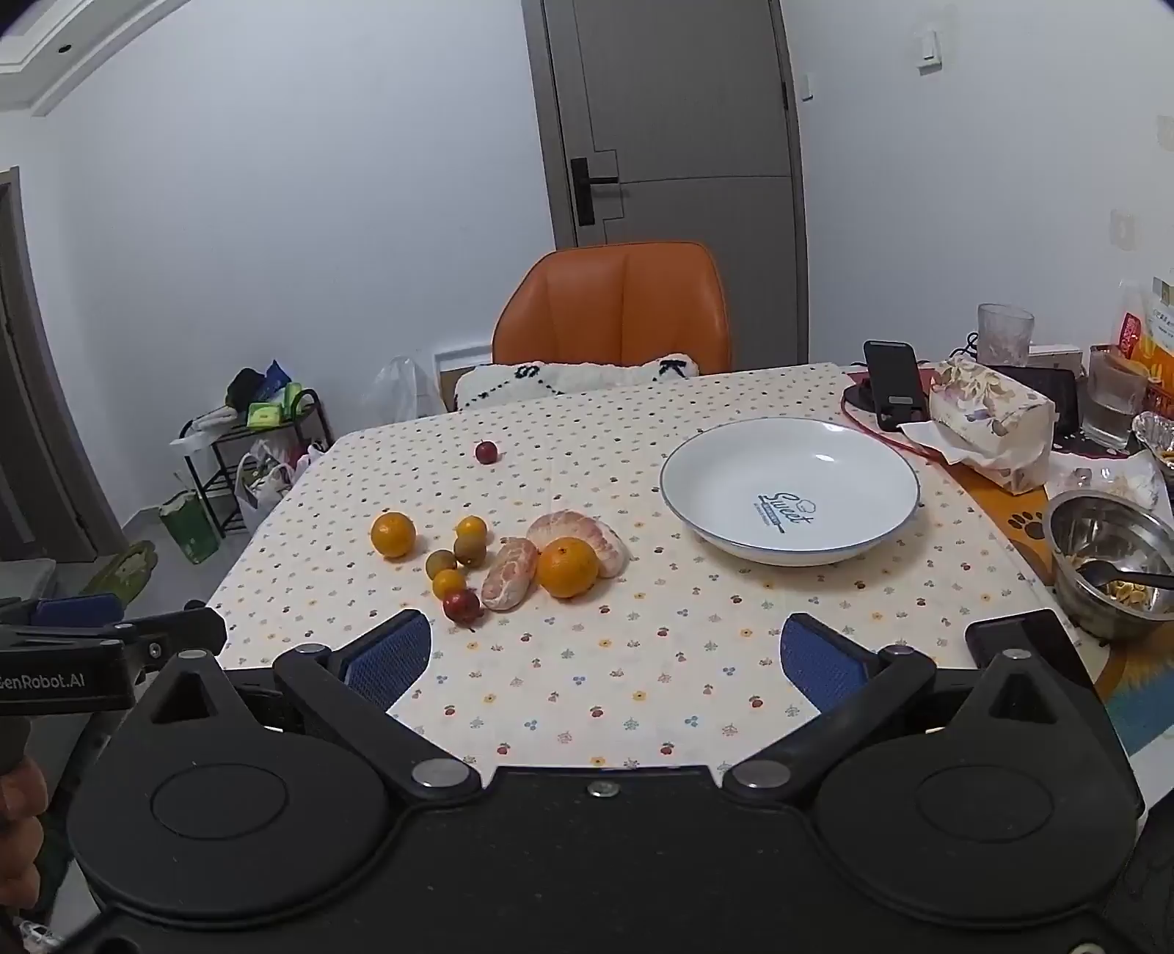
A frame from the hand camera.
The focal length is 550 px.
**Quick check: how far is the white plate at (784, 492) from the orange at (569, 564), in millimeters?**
201 millimeters

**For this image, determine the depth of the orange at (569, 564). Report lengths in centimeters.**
36.1 centimeters

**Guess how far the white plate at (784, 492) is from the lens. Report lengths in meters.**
0.446 meters

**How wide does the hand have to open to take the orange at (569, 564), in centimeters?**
4.0 centimeters

